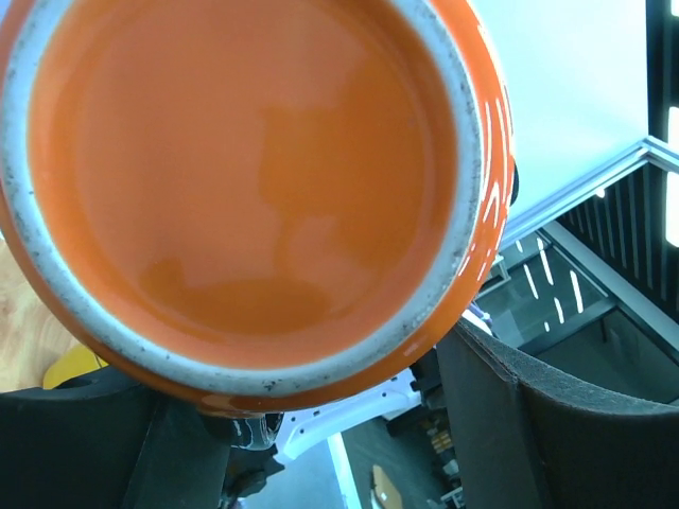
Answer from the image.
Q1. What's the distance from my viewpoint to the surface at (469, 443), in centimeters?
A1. 10.1 centimeters.

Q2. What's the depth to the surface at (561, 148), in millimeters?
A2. 755 millimeters.

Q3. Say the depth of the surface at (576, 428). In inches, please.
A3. 2.2 inches.

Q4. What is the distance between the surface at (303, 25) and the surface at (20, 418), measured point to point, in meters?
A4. 0.064 meters.

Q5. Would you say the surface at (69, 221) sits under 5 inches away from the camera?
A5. Yes.

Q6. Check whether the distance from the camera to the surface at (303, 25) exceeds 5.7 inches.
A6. No.

